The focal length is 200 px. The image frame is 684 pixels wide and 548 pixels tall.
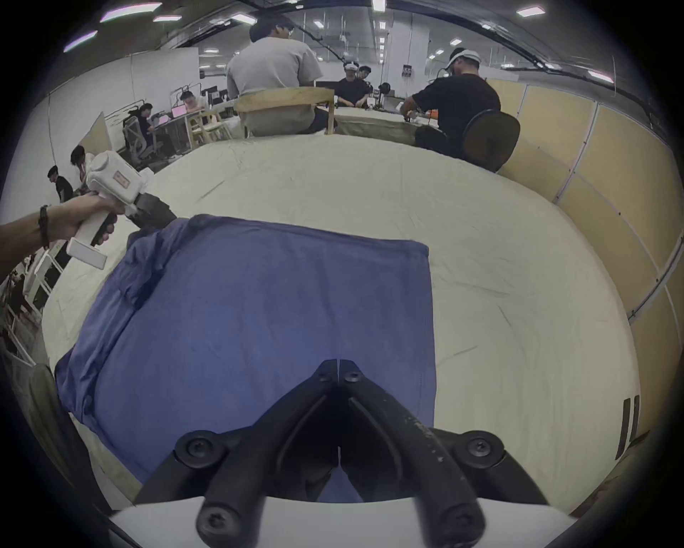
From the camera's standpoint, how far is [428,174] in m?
0.49

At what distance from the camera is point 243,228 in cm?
29.5

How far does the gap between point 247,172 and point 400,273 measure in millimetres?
466

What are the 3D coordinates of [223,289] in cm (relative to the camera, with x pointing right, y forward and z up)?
(-14.5, 22.1, -1.8)

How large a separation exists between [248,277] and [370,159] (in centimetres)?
48.7

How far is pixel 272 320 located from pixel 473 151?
1331 mm

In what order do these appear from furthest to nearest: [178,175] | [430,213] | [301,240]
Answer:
[178,175]
[430,213]
[301,240]

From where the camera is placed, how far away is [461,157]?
97.6 cm

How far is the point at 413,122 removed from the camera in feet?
4.45

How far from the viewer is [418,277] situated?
0.806ft

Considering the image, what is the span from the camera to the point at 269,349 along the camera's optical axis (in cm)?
18.0

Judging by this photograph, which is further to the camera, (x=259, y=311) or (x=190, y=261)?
(x=190, y=261)

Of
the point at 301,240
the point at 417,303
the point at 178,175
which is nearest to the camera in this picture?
the point at 417,303

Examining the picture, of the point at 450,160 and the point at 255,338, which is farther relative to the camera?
the point at 450,160

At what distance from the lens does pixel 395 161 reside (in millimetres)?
539

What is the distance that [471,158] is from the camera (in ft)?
3.04

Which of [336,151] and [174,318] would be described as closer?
[174,318]

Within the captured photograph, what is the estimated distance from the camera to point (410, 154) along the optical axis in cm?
61.8

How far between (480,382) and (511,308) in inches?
5.10

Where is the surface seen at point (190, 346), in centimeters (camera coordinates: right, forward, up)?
(-16.6, 17.1, -7.8)

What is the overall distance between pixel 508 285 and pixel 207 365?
408 mm

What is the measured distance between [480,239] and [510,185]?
1.999 ft

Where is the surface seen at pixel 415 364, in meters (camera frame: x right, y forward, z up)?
(0.071, 0.176, -0.086)
